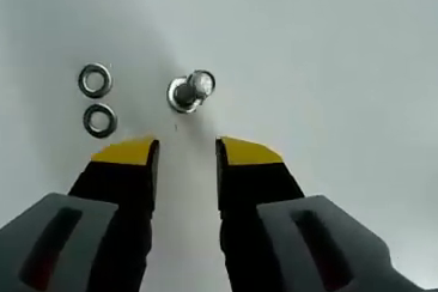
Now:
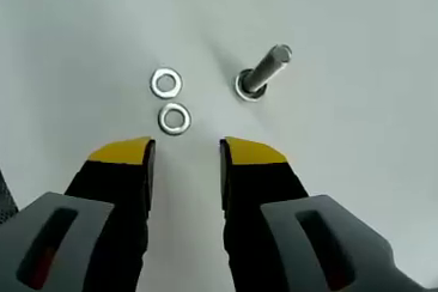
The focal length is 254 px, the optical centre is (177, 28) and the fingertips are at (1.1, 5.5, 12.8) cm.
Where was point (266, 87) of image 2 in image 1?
[197, 102]
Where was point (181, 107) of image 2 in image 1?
[109, 108]
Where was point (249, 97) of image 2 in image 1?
[181, 108]
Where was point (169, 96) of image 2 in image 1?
[97, 95]
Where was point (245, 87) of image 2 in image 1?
[178, 97]
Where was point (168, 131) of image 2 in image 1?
[93, 132]
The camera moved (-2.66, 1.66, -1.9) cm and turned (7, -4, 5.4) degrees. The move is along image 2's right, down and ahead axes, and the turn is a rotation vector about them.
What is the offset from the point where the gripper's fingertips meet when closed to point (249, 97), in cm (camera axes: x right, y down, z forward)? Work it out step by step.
Match in image 1: (181, 108)
Lens distortion: small
With the camera's turn undone = (181, 108) rotated by (-7, 4, -5.4) degrees = (209, 142)
Disparity in y = 142 - 97 = 45 px
Pixels from centre = 142 - 28 = 114 px
Depth = (focal length × move down - pixels from centre × move ahead) / disparity = (254 × 1.66 - 114 × (-1.9)) / 45 = (421.64 - (-216.6)) / 45 = 638.24 / 45 = 14.2 cm
Right of the camera ≈ 4.2 cm
Down from the camera ≈ 4.1 cm
Offset = (right, down, depth) - fingertips = (4.2, 4.1, 14.2) - (1.1, 5.5, 12.8) = (3.1, -1.4, 1.4) cm
Between the fingers? maybe
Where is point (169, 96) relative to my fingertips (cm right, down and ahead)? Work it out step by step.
Match in image 1: (97, 95)
Lens distortion: too large to triangulate
Estimated depth ≈ 15.1 cm
Right of the camera = (x - centre x) × depth / focal length = (169 - 177) × 15.1 / 254 = -0.5 cm
Down from the camera = (y - centre y) × depth / focal length = (96 - 28) × 15.1 / 254 = 4.0 cm
Offset = (right, down, depth) - fingertips = (-0.5, 4.0, 15.1) - (1.1, 5.5, 12.8) = (-1.6, -1.5, 2.3) cm
Between the fingers? no
